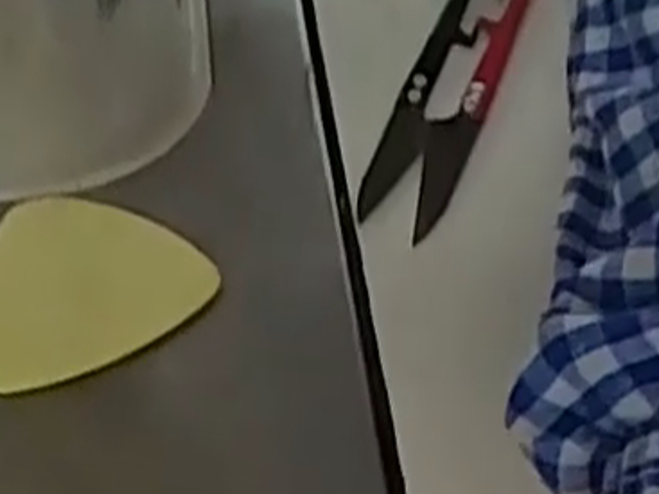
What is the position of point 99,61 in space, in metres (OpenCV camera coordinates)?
(-0.053, -0.043, 0.314)

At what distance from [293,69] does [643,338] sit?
16.2 centimetres

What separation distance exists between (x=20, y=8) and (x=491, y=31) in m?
0.123

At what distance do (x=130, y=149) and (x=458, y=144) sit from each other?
3.19 inches

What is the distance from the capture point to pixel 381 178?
0.321 meters

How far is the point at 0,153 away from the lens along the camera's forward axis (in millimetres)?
319

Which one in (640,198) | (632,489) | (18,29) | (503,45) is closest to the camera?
(632,489)

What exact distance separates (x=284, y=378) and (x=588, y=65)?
171 mm

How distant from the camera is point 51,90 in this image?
0.315 metres

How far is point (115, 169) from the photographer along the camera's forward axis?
1.081ft

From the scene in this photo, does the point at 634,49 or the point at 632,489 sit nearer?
the point at 632,489

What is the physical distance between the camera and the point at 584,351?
0.739 feet

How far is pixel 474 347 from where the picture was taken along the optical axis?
0.330m

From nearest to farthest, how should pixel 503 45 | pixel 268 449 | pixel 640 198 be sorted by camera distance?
pixel 640 198 → pixel 503 45 → pixel 268 449

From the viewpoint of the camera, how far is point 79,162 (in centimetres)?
32.8

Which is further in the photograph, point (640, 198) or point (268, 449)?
point (268, 449)

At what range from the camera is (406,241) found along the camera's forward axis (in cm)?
30.9

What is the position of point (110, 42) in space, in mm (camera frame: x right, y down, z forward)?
(-50, -47, 310)

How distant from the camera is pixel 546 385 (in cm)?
23.5

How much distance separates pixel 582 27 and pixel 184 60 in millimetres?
107

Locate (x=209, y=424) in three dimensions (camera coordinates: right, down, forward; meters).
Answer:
(-0.039, 0.058, 0.435)

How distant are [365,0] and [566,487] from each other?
7.40 inches

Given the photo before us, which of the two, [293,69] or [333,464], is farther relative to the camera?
[333,464]
